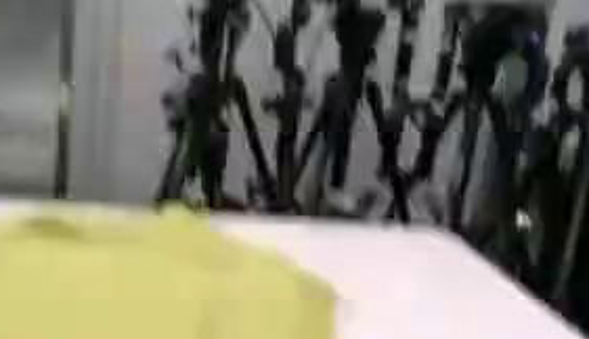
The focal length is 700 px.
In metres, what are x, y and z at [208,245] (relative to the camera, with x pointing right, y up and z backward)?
(-0.069, -0.061, -0.548)

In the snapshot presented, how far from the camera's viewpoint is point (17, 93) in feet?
4.756

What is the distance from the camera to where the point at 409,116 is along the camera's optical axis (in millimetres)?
1529

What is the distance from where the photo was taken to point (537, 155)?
1.469 meters

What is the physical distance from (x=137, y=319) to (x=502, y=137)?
114.9 cm

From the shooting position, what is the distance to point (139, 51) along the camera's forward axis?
1676mm

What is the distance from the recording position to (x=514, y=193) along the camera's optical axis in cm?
144.0

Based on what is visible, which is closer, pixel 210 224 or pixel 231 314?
pixel 231 314

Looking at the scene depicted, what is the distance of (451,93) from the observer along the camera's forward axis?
4.768 feet

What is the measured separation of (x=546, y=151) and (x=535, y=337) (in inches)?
42.21

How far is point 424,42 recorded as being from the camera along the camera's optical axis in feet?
5.567

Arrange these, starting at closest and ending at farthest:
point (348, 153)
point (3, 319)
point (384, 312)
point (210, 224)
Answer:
1. point (3, 319)
2. point (384, 312)
3. point (210, 224)
4. point (348, 153)

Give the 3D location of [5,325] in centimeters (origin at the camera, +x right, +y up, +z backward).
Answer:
(-16.8, -9.0, -38.6)

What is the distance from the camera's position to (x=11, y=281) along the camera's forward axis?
17.39 inches

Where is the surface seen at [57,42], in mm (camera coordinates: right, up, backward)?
(-497, 264, -1450)

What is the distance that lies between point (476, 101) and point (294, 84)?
0.381m

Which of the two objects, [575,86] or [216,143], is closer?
[216,143]

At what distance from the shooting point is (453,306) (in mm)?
499

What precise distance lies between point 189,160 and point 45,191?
44.5cm

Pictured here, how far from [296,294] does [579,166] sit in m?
1.096

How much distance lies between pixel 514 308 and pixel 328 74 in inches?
37.94

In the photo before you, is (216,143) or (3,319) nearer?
(3,319)

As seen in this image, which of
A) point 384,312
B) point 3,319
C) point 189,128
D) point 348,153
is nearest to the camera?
point 3,319
